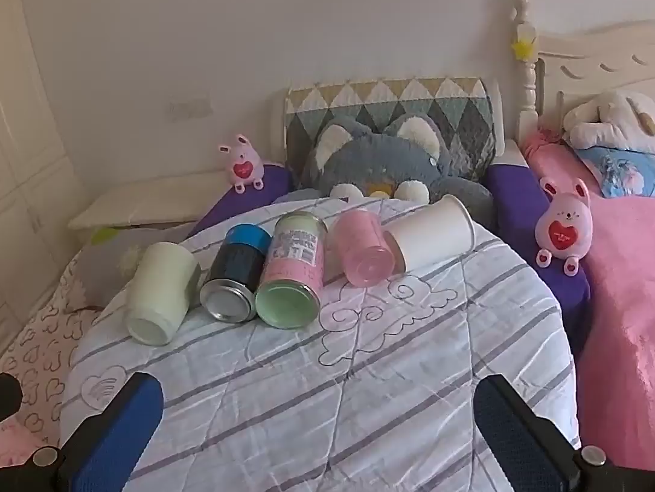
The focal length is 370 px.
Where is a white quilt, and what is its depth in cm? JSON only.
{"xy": [317, 478], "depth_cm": 24.7}
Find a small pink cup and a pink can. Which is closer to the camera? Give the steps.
Small pink cup: pixel (368, 260), depth ≈ 39.8 cm
Pink can: pixel (291, 284), depth ≈ 35.6 cm
Compare the depths: 35.6 < 39.8
Answer: pink can
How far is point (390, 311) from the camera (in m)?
0.379
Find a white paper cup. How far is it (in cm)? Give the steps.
Location: (435, 233)
Opposite edges: (420, 208), (443, 261)
Span in the image = √((443 − 420)² + (261 − 208)²) = 58 px
Actual span ≈ 6.4 cm
Depth = focal length × actual span ÷ span in the image = 370 × 6.4 ÷ 58 = 40.8 cm
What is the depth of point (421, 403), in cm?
28.3
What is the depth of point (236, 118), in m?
1.405
